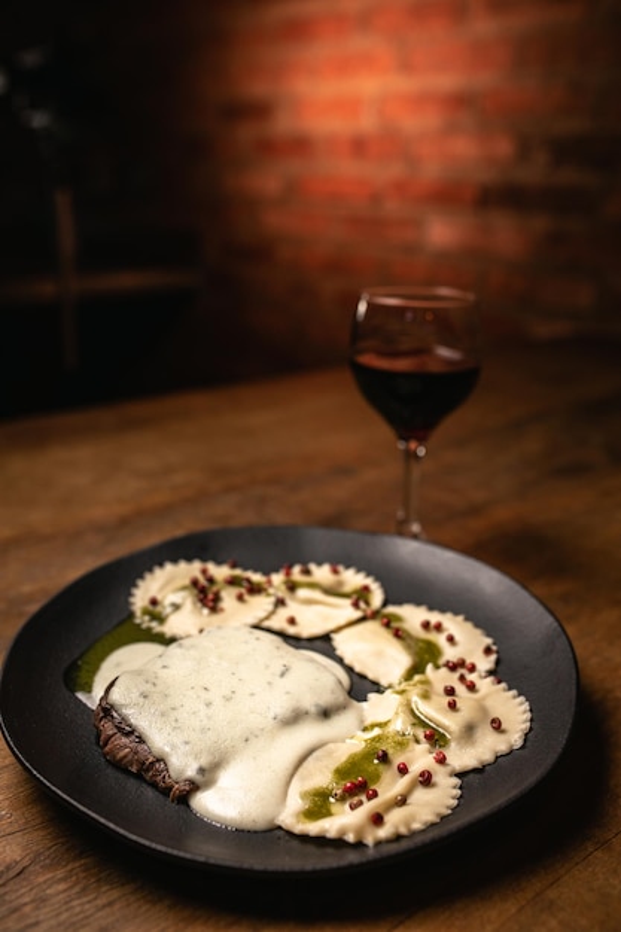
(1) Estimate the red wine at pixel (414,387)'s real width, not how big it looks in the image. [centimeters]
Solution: The span of the red wine at pixel (414,387) from edge to edge is 7.4 cm.
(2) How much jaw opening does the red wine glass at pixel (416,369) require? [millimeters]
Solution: The true width of the red wine glass at pixel (416,369) is 84 mm.
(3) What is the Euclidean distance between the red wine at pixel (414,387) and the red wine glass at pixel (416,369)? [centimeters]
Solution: Going straight from the red wine at pixel (414,387) to the red wine glass at pixel (416,369) covers 1.3 cm.
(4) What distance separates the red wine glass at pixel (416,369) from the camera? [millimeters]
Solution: From the lens, the red wine glass at pixel (416,369) is about 894 mm away.
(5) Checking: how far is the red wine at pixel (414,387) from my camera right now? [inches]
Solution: The distance between the lens and the red wine at pixel (414,387) is 35.0 in.
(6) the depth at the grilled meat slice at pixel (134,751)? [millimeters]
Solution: The range from the camera to the grilled meat slice at pixel (134,751) is 662 mm.
